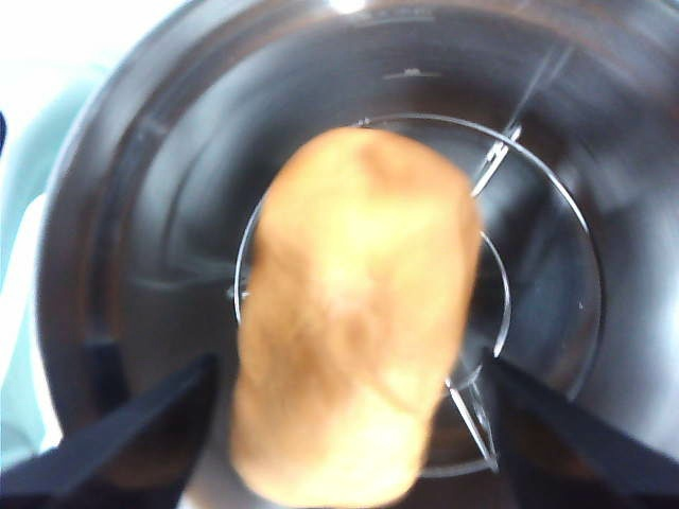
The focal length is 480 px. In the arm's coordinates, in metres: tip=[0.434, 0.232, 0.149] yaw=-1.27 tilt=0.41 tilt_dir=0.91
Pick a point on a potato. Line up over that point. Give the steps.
Potato: pixel (354, 314)
Going straight down, the gripper lands at: (351, 367)
Offset right in the image ≈ 0.007 m
Offset up in the image ≈ 0.019 m
Image right, in the arm's axes = (cos(yaw), sin(yaw)) = (cos(-1.27), sin(-1.27)) = (0.296, -0.955)
Image up, in the arm's axes = (-sin(yaw), cos(yaw)) = (0.955, 0.296)
Move = offset right × image right + offset up × image up = 0.007 × (0.296, -0.955) + 0.019 × (0.955, 0.296) = (0.020, -0.001) m
New position = tip + move = (0.434, 0.232) + (0.020, -0.001) = (0.454, 0.231) m
Length of the move = √(0.020² + (-0.001)²) = 0.02002 m
Lined up already (within 0.02 m)? 0.02002 ≥ 0.02, so no
